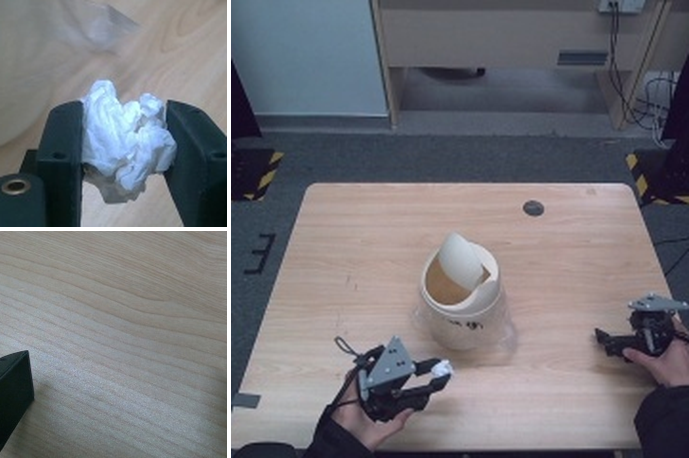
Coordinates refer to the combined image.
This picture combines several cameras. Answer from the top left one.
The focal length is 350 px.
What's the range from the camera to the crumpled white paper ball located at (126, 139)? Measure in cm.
9.4
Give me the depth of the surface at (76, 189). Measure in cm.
7.5
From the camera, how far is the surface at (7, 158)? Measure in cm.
19.9
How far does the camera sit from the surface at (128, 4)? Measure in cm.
31.8
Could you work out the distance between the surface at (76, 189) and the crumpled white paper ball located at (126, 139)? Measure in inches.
1.0
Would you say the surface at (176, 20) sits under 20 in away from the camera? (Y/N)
Y
